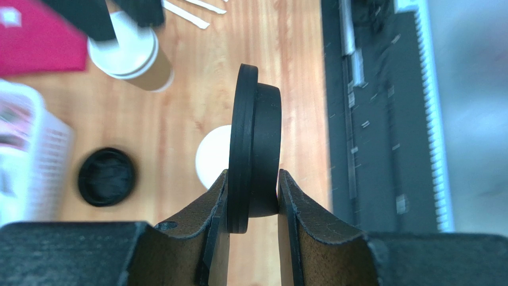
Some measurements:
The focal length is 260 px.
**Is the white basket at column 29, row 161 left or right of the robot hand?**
left

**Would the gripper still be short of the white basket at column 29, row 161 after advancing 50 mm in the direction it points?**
yes

